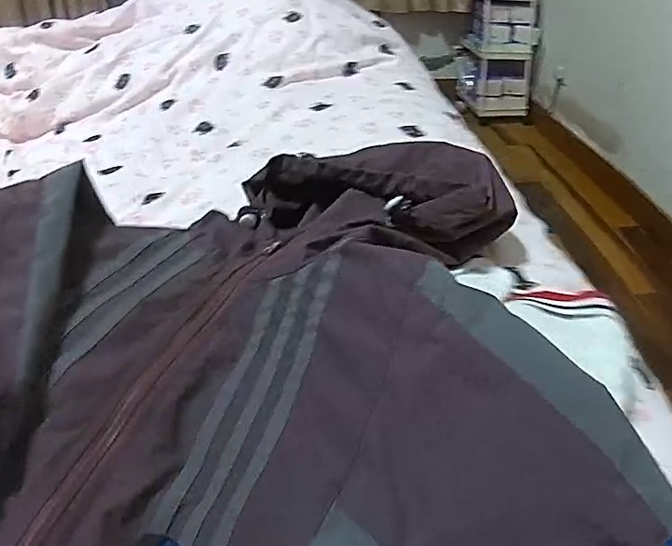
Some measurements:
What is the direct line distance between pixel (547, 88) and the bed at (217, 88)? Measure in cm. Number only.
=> 149
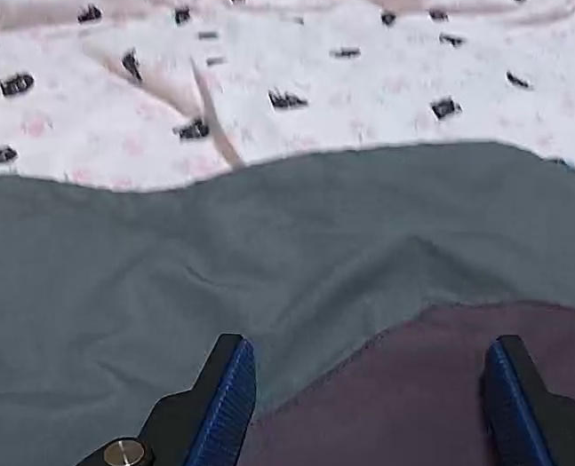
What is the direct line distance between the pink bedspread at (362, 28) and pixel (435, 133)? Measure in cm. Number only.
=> 31
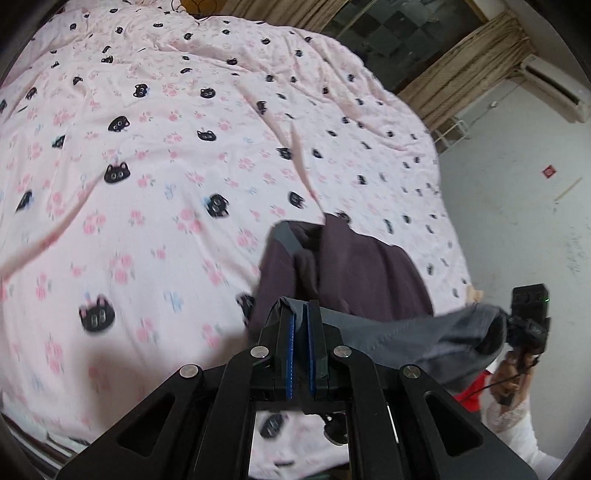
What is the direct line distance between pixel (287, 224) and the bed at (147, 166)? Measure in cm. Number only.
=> 18
